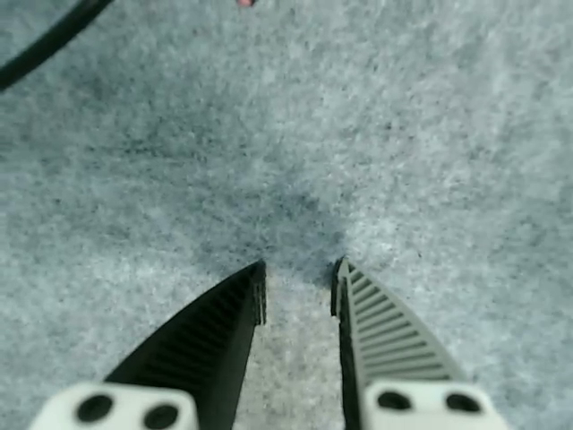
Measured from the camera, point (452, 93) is 9.9 cm away.
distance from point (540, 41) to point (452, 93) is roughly 2.2 cm
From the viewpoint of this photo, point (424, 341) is 8.9 cm away.
